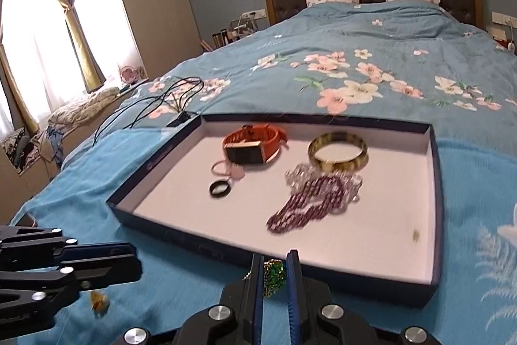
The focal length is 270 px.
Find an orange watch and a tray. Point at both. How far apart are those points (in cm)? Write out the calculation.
Orange watch: pixel (252, 145), depth ≈ 27.5 cm
Tray: pixel (382, 250), depth ≈ 18.2 cm
Gap across the image ≈ 13.5 cm
Depth gap = 27.5 - 18.2 = 9.3 cm
Total distance = √(gap across the image² + depth gap²) = √(13.5² + 9.3²) = 16.4 cm
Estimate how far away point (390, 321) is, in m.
0.142
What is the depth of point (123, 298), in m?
0.190
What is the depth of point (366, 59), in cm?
73.9
